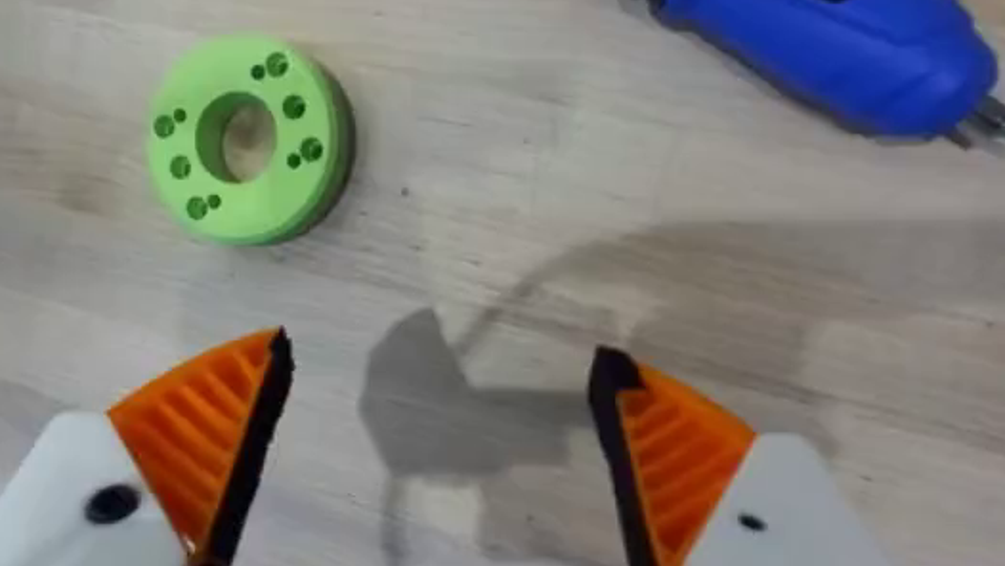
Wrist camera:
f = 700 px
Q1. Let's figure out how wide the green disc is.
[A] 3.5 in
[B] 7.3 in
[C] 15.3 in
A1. A

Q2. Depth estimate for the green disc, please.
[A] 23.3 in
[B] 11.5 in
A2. B

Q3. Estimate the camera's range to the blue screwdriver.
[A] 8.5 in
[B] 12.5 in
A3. A

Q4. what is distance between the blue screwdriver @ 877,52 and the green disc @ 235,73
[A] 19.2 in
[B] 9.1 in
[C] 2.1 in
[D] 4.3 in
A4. B

